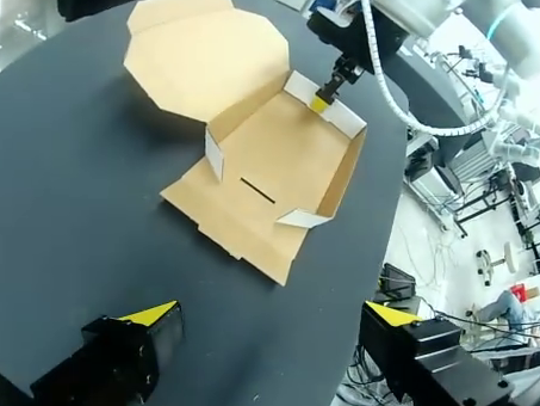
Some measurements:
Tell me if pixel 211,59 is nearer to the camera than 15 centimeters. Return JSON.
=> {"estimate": false}
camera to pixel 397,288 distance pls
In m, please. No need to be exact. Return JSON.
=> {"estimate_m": 1.15}
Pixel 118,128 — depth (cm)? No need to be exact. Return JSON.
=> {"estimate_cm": 24}
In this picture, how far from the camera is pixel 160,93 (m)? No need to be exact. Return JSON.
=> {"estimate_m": 0.20}
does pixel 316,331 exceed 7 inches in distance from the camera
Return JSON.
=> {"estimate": true}
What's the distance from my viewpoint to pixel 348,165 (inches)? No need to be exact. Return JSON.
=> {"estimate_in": 12}
